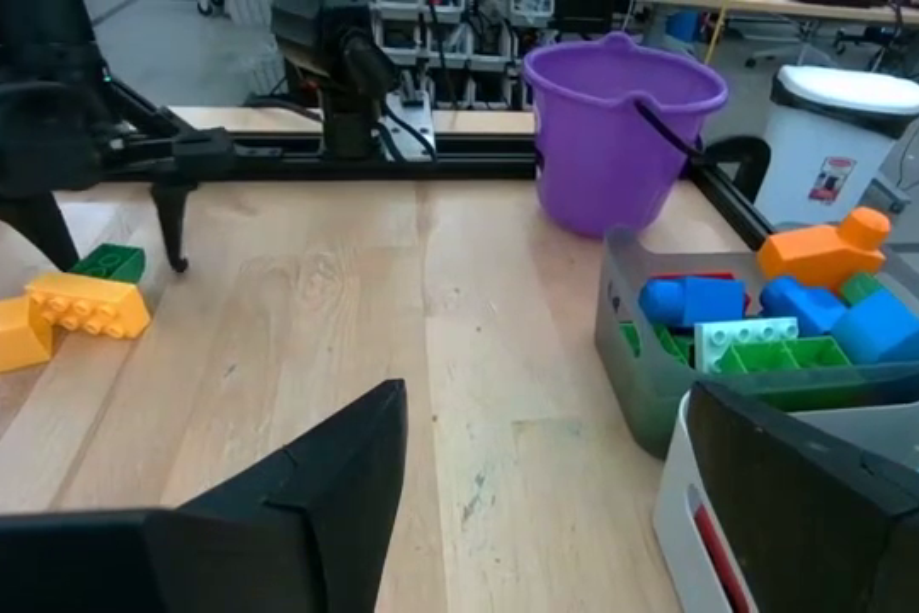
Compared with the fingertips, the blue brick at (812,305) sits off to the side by 17.6 cm to the right.
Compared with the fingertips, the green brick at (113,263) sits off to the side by 27.9 cm to the left.
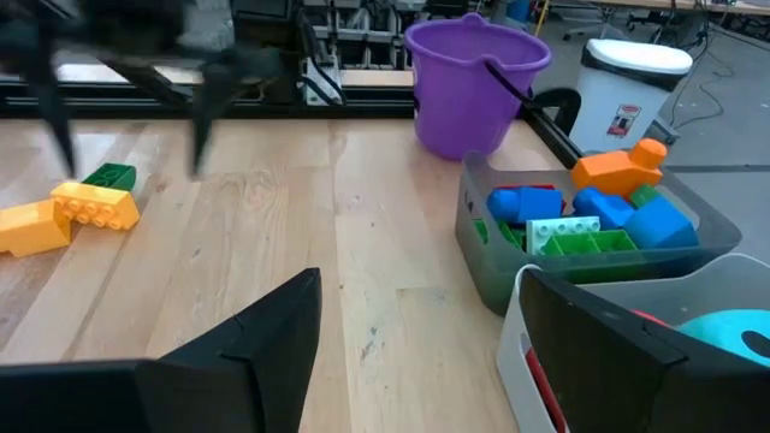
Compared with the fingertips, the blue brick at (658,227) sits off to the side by 19.0 cm to the right.
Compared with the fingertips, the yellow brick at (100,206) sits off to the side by 26.1 cm to the left.
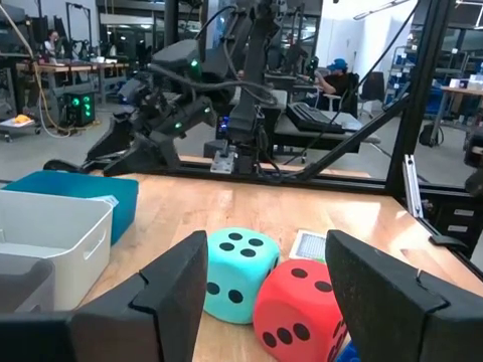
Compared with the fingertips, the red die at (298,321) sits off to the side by 4.6 cm to the right.
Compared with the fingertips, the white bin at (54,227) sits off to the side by 26.3 cm to the left.
